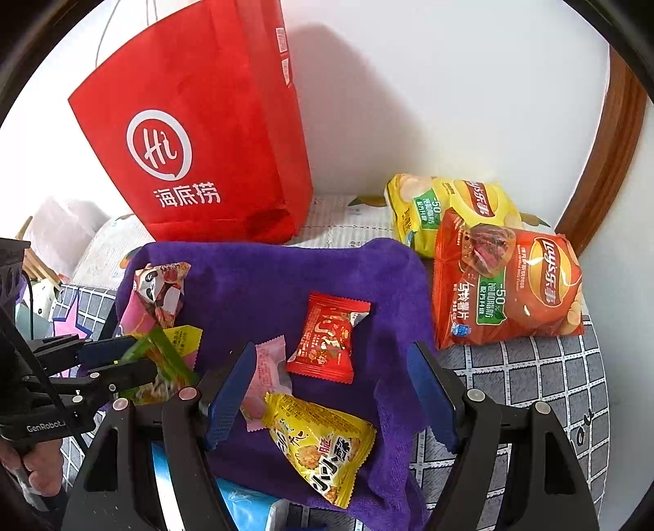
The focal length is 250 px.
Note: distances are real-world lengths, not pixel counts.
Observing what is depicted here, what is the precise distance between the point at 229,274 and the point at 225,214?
0.06 meters

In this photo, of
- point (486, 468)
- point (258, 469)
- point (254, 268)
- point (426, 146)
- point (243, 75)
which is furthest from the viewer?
point (426, 146)

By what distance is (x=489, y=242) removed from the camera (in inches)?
7.00

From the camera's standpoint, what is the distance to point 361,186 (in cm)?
33.5

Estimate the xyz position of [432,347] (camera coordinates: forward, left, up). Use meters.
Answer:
(0.172, -0.075, -0.052)

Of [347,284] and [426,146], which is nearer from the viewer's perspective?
[347,284]

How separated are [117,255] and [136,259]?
14.1 centimetres

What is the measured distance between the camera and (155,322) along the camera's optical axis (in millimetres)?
192

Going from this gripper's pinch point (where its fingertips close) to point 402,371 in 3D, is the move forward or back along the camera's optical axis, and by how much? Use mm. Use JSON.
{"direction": "forward", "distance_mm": 37}

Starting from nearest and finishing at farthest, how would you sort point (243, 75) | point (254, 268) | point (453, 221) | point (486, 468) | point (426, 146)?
point (486, 468)
point (243, 75)
point (453, 221)
point (254, 268)
point (426, 146)

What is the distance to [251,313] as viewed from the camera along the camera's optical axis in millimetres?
233

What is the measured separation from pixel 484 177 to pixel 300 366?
13.62 inches

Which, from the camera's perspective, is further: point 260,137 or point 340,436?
point 260,137

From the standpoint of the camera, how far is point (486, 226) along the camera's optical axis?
19.2cm

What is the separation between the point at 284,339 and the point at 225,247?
11.6cm

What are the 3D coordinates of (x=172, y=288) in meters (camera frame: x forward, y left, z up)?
(0.215, 0.159, -0.010)

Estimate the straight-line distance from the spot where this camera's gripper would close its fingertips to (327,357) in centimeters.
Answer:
6.7

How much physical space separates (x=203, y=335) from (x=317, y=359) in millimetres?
122

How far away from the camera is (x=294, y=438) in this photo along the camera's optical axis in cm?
12.6

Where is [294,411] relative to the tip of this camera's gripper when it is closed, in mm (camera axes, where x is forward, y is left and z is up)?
(1, 23, -41)

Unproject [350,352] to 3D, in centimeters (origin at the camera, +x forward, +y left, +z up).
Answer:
(19.1, -1.4, -5.8)

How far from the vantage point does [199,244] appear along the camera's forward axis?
25.3cm

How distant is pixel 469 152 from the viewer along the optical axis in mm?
271

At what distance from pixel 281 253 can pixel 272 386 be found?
4.82 inches

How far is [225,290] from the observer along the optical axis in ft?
0.82

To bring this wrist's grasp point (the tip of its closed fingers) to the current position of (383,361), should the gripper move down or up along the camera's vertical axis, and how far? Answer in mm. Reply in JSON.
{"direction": "down", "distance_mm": 29}

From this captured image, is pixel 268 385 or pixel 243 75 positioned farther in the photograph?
pixel 268 385
